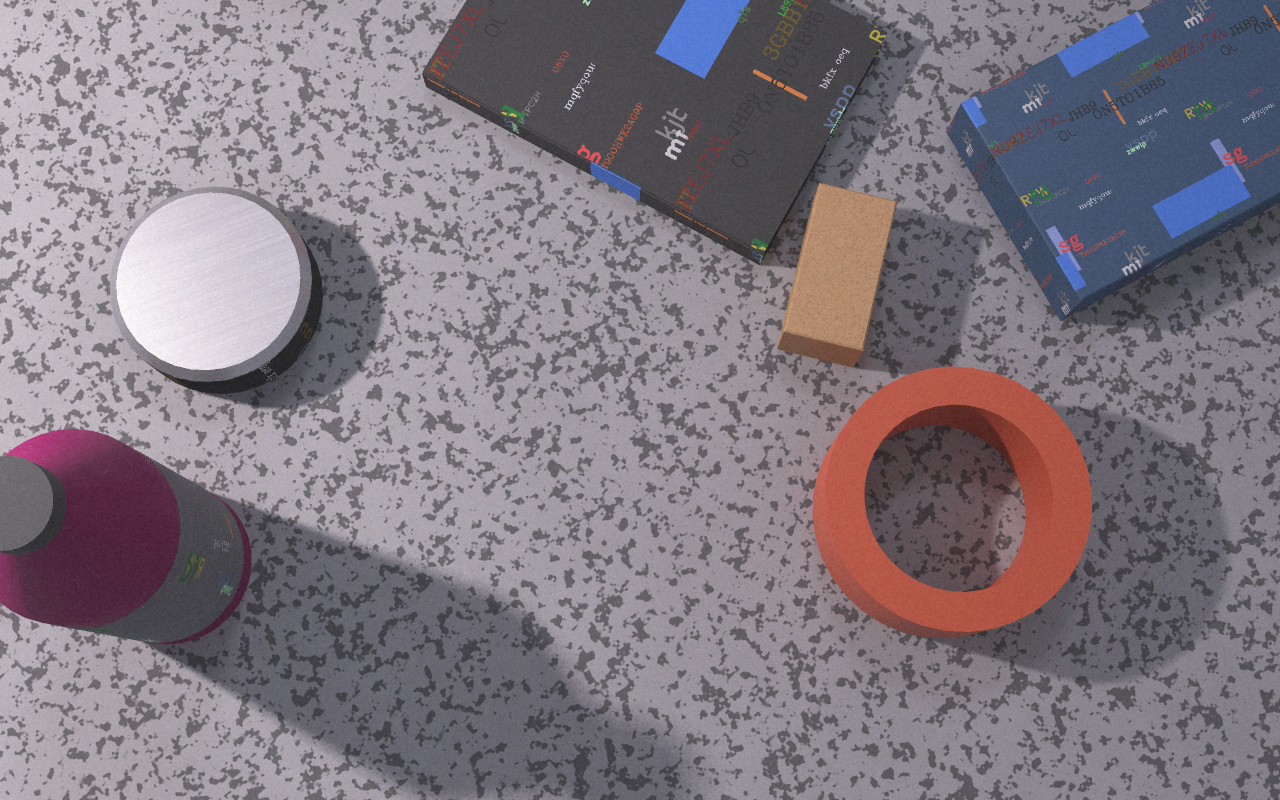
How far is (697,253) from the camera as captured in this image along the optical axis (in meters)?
0.749

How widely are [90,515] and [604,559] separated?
0.236m

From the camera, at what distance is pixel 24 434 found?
73.1 cm

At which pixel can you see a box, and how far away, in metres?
(837, 275), 0.711 metres

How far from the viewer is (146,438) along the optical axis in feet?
2.399

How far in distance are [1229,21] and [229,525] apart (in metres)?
0.476

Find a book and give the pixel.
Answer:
(668, 96)

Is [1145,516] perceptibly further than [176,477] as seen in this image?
Yes

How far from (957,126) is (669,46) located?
5.19 inches

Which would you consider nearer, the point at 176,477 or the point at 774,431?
the point at 176,477

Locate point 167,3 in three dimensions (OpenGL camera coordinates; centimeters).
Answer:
(-21.5, 18.1, -77.0)

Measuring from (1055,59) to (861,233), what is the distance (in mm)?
115

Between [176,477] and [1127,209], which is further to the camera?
[1127,209]

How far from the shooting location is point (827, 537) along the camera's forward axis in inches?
27.16

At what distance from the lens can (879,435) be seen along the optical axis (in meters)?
0.684

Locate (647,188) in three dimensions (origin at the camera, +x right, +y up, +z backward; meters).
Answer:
(0.003, 0.092, -0.737)

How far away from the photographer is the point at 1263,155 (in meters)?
0.720

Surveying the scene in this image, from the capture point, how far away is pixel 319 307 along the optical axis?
28.84 inches

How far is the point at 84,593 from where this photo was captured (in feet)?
1.870
